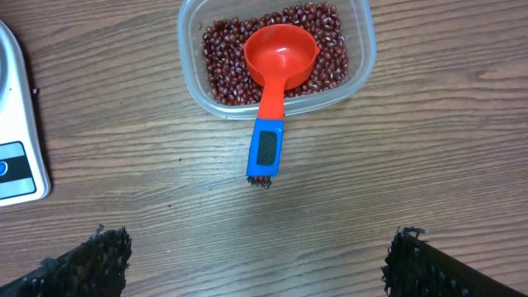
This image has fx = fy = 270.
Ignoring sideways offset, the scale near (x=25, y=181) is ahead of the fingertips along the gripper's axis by 16.3 cm.
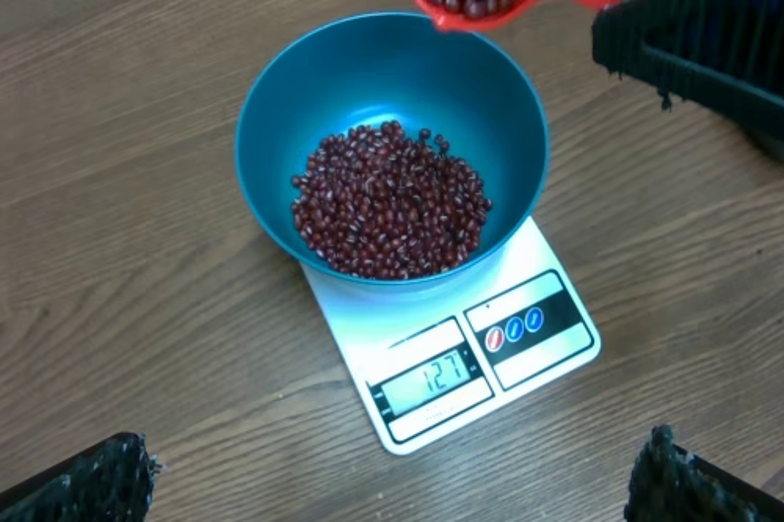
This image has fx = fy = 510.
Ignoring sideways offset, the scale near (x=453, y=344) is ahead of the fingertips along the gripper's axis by 20.0 cm.
